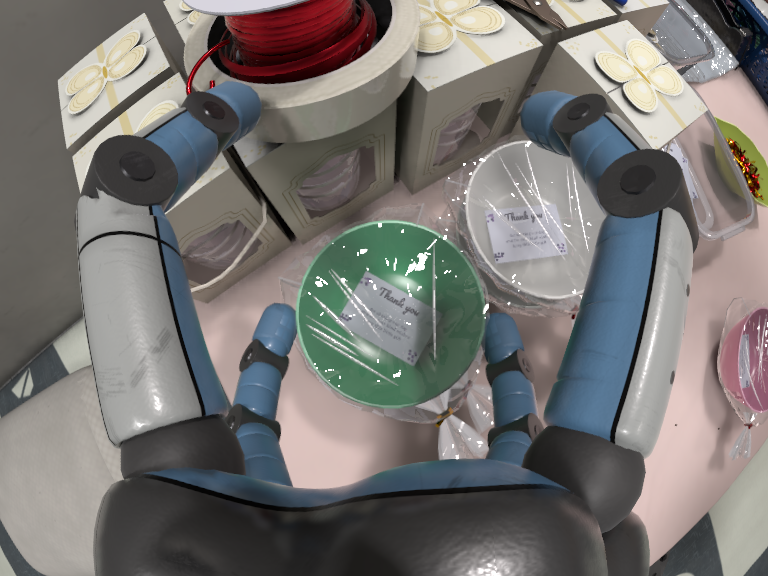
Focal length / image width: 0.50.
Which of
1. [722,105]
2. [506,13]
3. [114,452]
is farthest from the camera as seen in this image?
[114,452]

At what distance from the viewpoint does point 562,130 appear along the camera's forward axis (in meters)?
0.081

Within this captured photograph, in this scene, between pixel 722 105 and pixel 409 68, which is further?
pixel 722 105

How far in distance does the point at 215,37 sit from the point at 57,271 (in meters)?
0.508

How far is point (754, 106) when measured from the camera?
0.932 ft

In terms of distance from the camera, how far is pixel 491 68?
0.502 ft

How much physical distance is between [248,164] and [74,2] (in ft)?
0.812

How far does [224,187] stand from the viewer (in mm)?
150

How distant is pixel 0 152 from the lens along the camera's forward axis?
0.217 m

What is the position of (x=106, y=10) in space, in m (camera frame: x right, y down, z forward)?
(-0.220, -0.220, 0.189)

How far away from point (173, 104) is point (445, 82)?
124mm

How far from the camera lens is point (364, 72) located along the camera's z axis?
11.8cm

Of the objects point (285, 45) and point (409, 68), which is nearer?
point (285, 45)

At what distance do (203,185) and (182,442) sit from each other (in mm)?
125

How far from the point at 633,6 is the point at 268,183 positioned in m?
0.253

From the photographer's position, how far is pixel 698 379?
0.752 feet

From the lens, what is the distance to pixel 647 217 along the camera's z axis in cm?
5.2

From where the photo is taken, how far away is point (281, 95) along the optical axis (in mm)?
117

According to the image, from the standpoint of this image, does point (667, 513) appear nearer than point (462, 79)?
No

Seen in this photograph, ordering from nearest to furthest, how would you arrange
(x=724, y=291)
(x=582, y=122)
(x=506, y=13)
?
(x=582, y=122) → (x=506, y=13) → (x=724, y=291)

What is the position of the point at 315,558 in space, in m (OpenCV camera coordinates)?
(-0.006, 0.024, 0.028)

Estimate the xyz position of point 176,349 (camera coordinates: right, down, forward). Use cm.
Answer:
(-2.9, 0.8, 4.7)

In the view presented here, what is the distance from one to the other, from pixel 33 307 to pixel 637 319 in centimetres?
72.5
